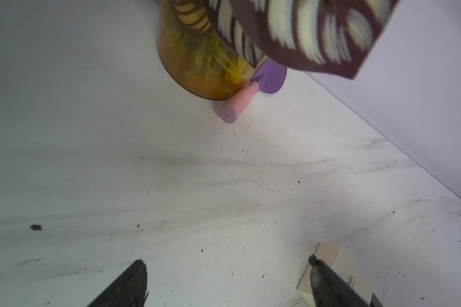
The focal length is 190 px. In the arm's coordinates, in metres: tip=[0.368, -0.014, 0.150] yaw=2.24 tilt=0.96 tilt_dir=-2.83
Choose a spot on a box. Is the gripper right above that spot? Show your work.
Box: pixel (332, 253)
Going straight down, the gripper lands at: (174, 260)
Error right in the picture ≈ 0.208 m
Error up in the picture ≈ 0.005 m
Picture right, in the arm's axes = (cos(yaw), sin(yaw)) = (cos(2.24), sin(2.24)) = (-0.620, 0.784)
Picture up, in the arm's axes = (-sin(yaw), cos(yaw)) = (-0.784, -0.620)
Move = error right × picture right + error up × picture up = 0.208 × (-0.620, 0.784) + 0.005 × (-0.784, -0.620) = (-0.133, 0.160) m
Goal = tip + move = (0.368, -0.014) + (-0.133, 0.160) = (0.235, 0.146) m
Distance to move = √((-0.133)² + 0.160²) = 0.208 m
Lined up (within 0.02 m)? 0.208 ≥ 0.02, so no
